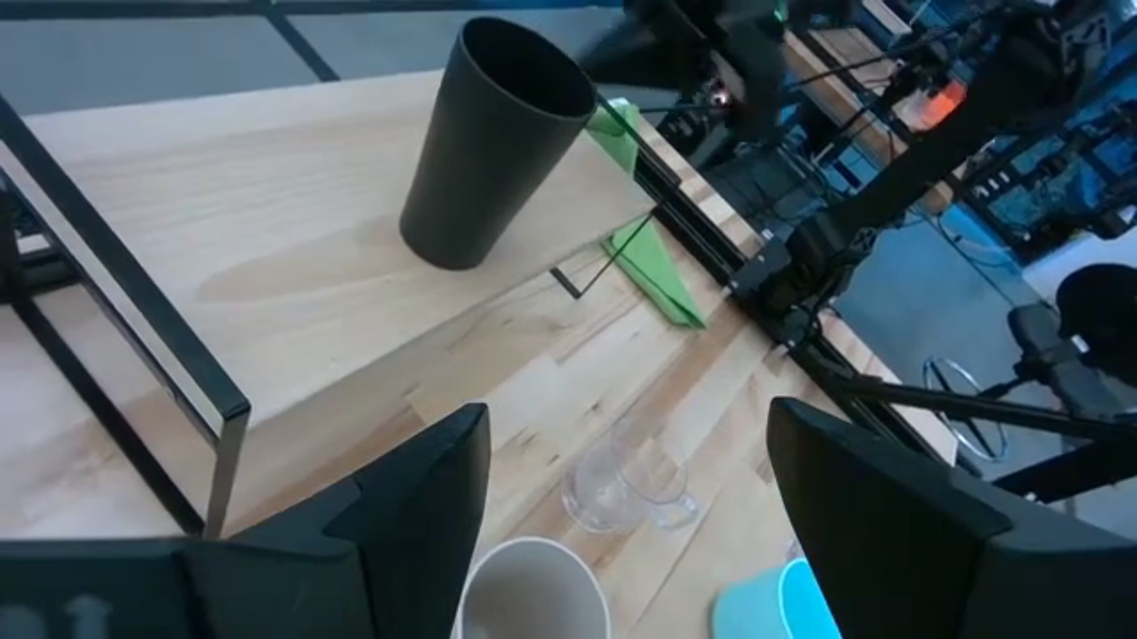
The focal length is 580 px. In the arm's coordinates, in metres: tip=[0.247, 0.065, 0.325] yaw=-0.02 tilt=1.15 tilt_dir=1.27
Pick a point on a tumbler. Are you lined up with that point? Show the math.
Tumbler: at (494, 142)
Spot straight below the gripper: below the image
Offset right in the image ≈ -0.013 m
Offset up in the image ≈ 0.194 m
Image right, in the arm's axes = (cos(yaw), sin(yaw)) = (cos(-0.02), sin(-0.02)) = (1.000, -0.020)
Image up, in the arm's axes = (-sin(yaw), cos(yaw)) = (0.020, 1.000)
Move = offset right × image right + offset up × image up = -0.013 × (1.000, -0.020) + 0.194 × (0.020, 1.000) = (-0.009, 0.194) m
Goal = tip + move = (0.247, 0.065) + (-0.009, 0.194) = (0.238, 0.259) m
Length of the move = √((-0.009)² + 0.194²) = 0.194 m
Lined up (within 0.02 m)? 0.194 ≥ 0.02, so no
